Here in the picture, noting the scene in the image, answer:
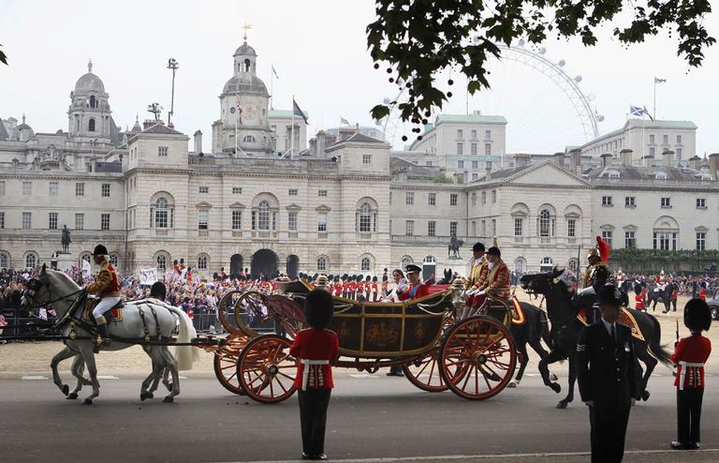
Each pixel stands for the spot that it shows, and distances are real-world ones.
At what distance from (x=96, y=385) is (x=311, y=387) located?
15.7ft

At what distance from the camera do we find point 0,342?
872 inches

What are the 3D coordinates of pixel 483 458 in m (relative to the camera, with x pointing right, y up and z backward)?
(1.24, -2.26, -11.41)

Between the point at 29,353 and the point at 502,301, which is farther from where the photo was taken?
the point at 29,353

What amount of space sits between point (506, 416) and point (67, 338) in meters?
5.73

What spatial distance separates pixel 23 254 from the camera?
78.6 meters

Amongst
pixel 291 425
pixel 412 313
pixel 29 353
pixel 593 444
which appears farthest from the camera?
pixel 29 353

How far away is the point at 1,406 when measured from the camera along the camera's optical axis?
14.1m

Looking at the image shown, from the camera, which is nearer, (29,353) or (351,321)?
(351,321)

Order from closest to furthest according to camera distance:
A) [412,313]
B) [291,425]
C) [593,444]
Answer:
[593,444], [291,425], [412,313]

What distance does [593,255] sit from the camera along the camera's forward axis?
666 inches

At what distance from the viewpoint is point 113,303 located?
1516 cm

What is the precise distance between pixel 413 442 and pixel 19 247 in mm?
70190

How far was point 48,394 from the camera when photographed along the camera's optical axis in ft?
51.4

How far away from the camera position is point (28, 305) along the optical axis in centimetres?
1517

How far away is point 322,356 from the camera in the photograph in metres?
11.2

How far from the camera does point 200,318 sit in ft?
101

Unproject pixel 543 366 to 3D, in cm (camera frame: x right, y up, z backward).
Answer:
(261, -192, -1622)

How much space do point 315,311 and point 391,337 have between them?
4287 millimetres

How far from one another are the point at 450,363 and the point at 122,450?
5.67m

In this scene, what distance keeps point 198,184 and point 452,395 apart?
64973 millimetres

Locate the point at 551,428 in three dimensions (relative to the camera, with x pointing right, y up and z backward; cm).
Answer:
(229, -234, -1360)

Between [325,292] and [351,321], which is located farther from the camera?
[351,321]
